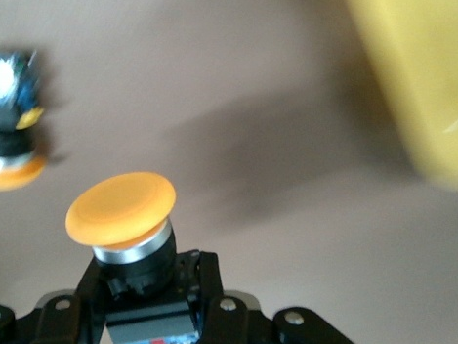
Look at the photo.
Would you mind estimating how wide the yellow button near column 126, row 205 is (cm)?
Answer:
4.1 cm
